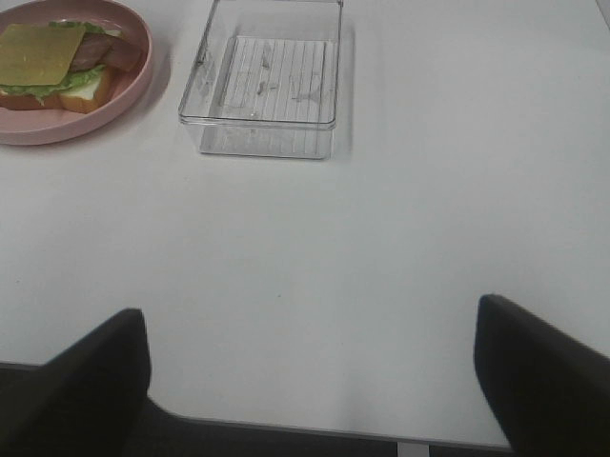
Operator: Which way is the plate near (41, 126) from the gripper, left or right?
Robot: left
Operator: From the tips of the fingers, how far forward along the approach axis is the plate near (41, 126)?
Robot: 34.4 centimetres
